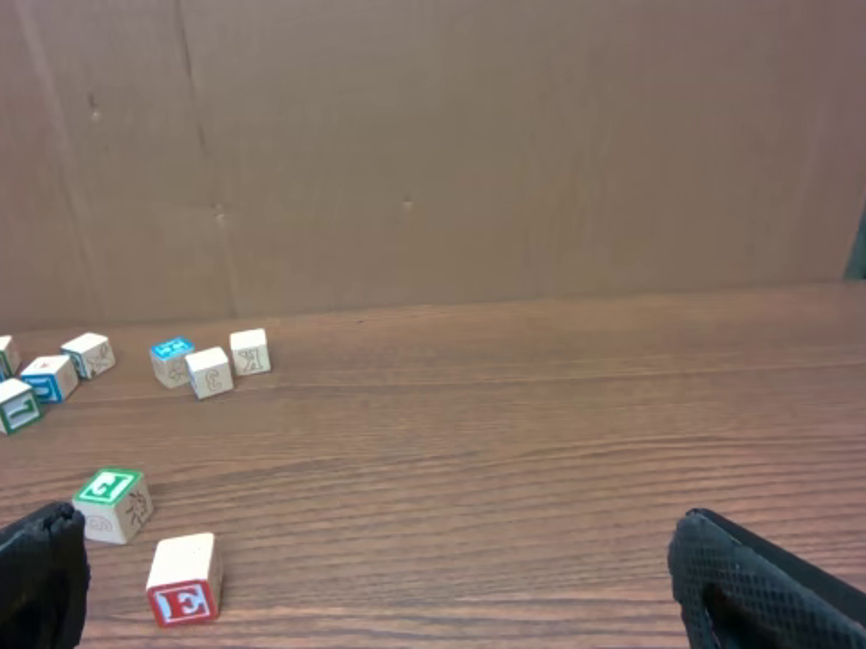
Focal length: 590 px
During a left-to-right gripper sweep in the camera's view, is the white-sided cube seen at <186, 574> reached before or after the gripper's present spot?
Answer:
before
Suppose the image is cut in two down the middle and only the right piece is saved. Is the white-sided cube seen at <186, 574> in the saved piece?
Answer:
no
If a curtain were drawn across the photo starting from the right edge, would the green-faced cube seen at <114, 503> be hidden before the centre is?
Answer:
no
